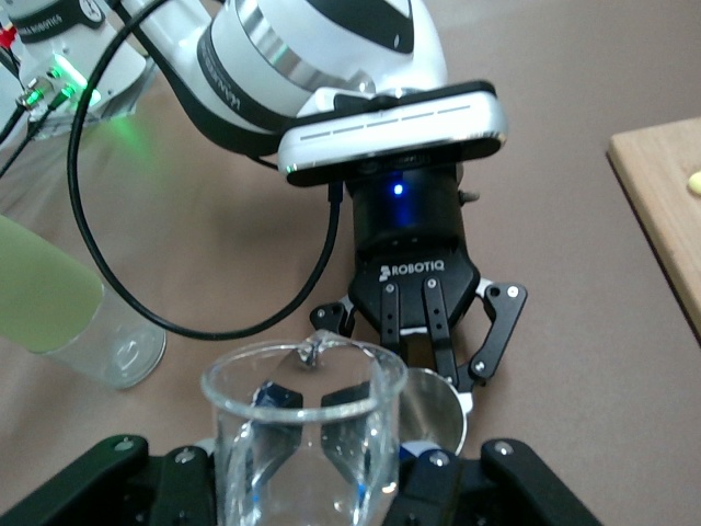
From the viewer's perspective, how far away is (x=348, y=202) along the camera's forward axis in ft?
1.415

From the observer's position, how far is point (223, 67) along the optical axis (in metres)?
0.285

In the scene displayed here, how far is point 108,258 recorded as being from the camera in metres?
0.487

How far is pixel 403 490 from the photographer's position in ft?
0.307

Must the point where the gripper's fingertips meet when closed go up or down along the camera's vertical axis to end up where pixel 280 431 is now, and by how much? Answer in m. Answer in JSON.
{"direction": "up", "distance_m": 0.022}

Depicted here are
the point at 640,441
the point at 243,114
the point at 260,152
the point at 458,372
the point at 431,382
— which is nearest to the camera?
the point at 431,382

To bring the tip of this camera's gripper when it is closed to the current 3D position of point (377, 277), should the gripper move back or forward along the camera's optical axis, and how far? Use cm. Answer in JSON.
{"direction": "forward", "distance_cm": 9.1}

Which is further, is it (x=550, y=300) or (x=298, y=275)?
(x=298, y=275)

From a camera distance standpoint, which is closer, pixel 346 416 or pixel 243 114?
pixel 346 416

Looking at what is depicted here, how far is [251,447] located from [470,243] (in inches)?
11.80

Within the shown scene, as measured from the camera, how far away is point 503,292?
0.789 feet

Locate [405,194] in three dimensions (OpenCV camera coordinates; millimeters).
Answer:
(31, -41, 249)

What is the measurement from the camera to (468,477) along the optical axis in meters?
0.104

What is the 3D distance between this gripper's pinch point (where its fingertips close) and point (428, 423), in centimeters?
5.3

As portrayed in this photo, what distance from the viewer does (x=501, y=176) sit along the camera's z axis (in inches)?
15.56

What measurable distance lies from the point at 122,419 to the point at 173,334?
8.1 centimetres

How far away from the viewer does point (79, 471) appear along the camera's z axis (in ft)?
0.302

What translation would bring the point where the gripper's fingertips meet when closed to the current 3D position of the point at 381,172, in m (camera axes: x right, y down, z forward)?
(0.026, -0.109, 0.065)

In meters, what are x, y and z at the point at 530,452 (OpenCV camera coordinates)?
(0.042, 0.044, 0.100)

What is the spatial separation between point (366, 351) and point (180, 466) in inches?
2.55

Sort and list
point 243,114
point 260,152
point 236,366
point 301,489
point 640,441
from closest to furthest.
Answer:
point 301,489, point 236,366, point 640,441, point 243,114, point 260,152

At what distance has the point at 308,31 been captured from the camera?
257mm

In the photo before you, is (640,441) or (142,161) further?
(142,161)

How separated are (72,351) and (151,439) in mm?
94

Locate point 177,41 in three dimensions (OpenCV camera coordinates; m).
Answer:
(-0.126, -0.161, 0.302)

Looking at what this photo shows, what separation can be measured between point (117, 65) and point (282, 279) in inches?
22.16

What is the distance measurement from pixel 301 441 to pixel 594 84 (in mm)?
476
